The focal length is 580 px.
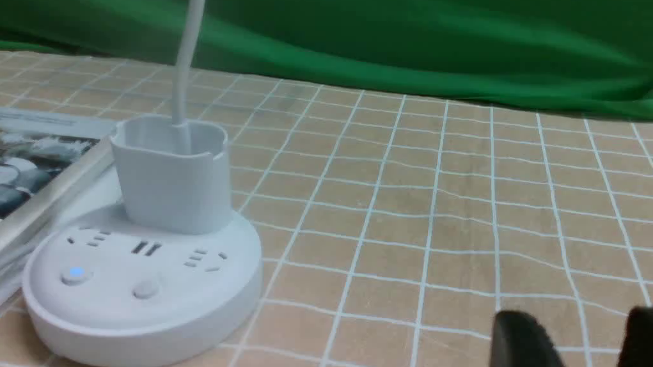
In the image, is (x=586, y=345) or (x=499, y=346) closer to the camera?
(x=499, y=346)

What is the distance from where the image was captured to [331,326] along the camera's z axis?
339 mm

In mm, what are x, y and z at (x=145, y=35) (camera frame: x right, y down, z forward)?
(-210, -173, 703)

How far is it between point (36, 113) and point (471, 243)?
1.257ft

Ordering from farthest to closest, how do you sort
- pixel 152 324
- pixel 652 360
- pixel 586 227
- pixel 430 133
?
pixel 430 133 > pixel 586 227 > pixel 152 324 > pixel 652 360

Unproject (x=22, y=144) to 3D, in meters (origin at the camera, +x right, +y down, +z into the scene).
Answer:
(-0.231, -0.030, 0.464)

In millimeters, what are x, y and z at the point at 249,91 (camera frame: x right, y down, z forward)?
(-84, -101, 648)

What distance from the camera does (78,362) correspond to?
12.44 inches

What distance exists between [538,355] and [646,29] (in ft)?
1.96

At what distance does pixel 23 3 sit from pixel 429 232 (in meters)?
0.57

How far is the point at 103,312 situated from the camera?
0.31 metres

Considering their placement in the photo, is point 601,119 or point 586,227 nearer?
point 586,227

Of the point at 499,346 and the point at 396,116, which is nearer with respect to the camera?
the point at 499,346

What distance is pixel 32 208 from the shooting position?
39.5 centimetres

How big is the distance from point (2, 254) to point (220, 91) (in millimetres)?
325

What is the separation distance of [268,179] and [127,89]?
0.812 feet

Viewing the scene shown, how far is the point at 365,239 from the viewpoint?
413mm

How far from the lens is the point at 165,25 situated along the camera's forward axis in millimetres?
693

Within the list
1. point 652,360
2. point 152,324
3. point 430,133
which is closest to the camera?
point 652,360

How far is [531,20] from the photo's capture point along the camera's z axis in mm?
598

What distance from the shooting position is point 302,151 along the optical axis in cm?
52.9

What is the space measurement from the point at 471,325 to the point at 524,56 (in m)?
0.38

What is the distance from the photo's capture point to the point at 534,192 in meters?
0.47
